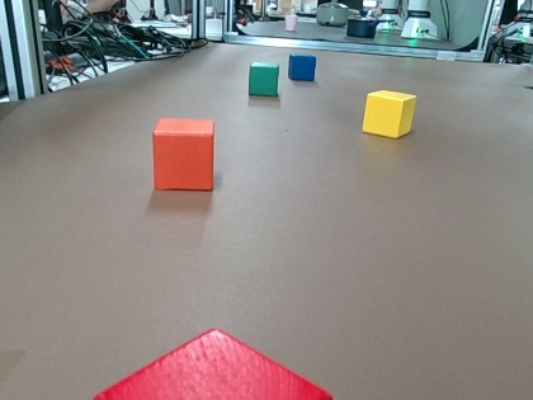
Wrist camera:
1. Assuming identical actual sizes, which would cover more pixels: the orange cube at 184,151 or the yellow cube at 391,113?
1. the orange cube 2. the yellow cube
1
2. Would a gripper moving from the yellow cube at 391,113 to the orange cube at 184,151 need to go leftward in the frame?
1. yes 2. no
1
3. Looking at this photo's reflection in a mirror, which side of the picture is the orange cube at 184,151 on, left or right?
1. left 2. right
2
4. Subtracting the camera distance of the yellow cube at 391,113 from that of the orange cube at 184,151, is the result positive or negative?
1. negative 2. positive
1
